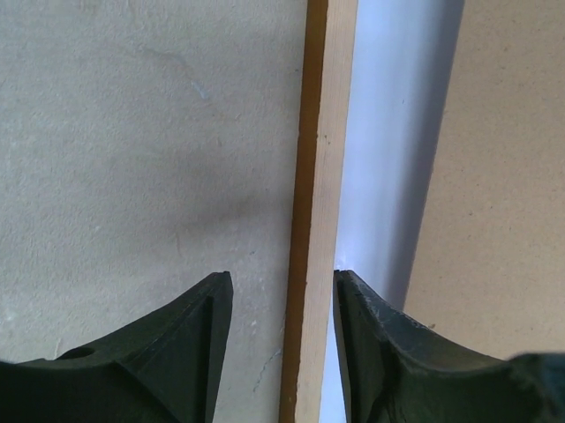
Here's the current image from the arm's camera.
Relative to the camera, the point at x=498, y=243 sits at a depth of 9.3 in.
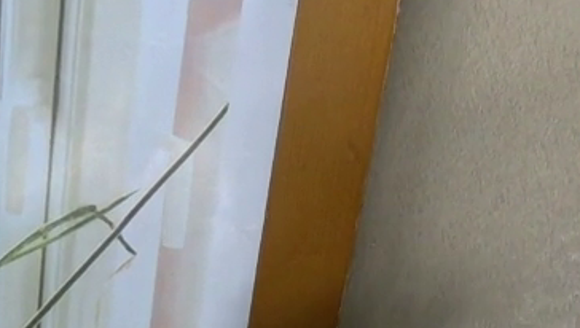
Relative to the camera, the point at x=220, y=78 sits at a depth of 6.4 in.
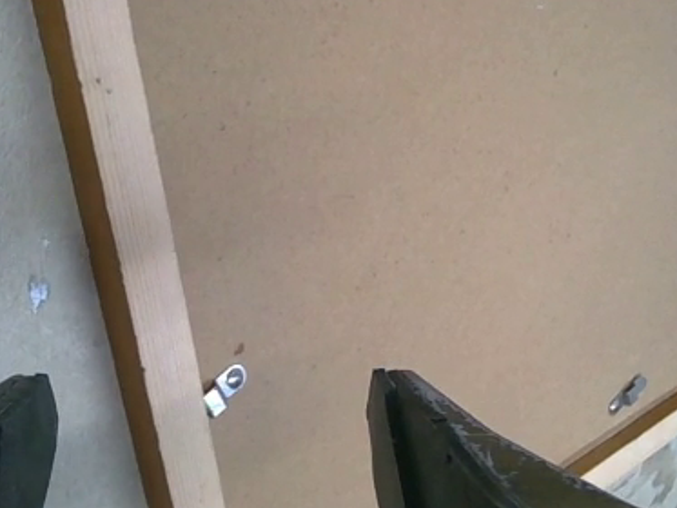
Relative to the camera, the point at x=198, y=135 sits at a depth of 7.6 in.
